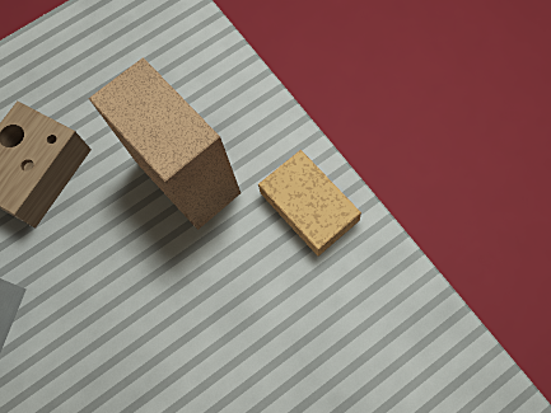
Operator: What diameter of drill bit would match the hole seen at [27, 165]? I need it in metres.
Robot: ~0.01m
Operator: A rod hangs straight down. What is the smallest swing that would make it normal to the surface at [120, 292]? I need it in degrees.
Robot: ~0 degrees
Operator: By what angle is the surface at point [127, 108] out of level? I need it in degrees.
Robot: ~0 degrees
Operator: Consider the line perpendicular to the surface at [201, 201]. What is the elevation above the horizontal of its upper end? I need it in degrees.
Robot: ~0 degrees
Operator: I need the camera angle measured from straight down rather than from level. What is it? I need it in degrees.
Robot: ~19 degrees
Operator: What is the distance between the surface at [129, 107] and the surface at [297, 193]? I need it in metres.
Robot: ~0.14m
